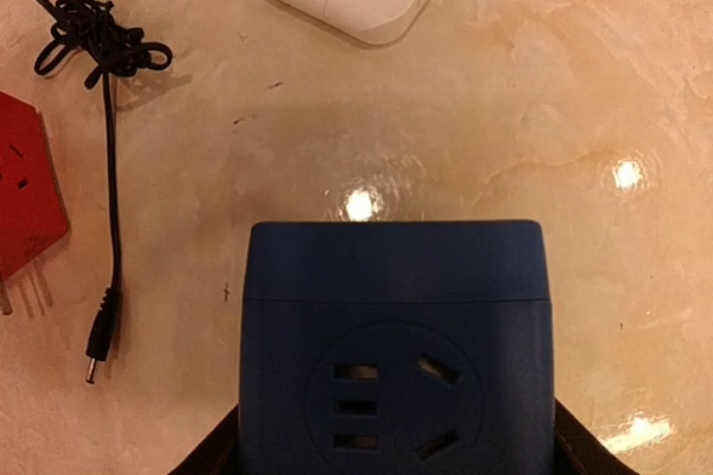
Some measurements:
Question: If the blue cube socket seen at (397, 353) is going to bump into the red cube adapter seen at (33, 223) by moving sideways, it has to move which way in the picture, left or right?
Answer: left

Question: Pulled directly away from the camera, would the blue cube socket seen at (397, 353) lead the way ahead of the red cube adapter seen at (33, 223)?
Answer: no

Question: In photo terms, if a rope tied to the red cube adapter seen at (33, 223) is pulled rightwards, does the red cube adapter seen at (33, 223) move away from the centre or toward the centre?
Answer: toward the centre

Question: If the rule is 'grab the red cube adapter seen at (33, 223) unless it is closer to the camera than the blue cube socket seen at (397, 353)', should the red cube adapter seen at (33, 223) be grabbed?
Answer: yes

